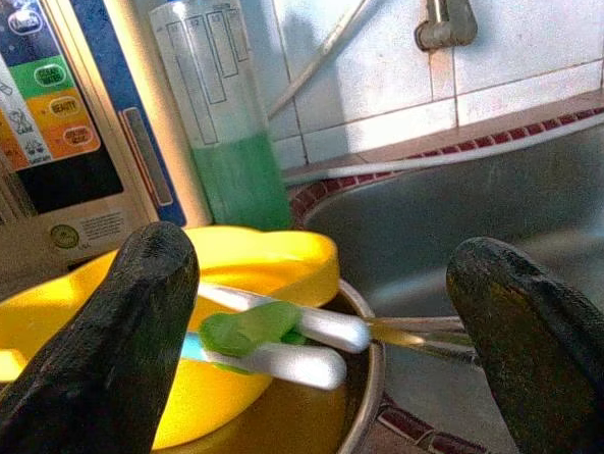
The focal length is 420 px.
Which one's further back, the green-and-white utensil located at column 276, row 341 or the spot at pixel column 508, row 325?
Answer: The green-and-white utensil located at column 276, row 341.
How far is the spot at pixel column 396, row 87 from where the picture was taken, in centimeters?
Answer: 47.5 cm.
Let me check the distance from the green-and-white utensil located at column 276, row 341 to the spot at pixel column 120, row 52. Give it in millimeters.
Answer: 228 mm.
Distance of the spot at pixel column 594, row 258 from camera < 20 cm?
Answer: No.
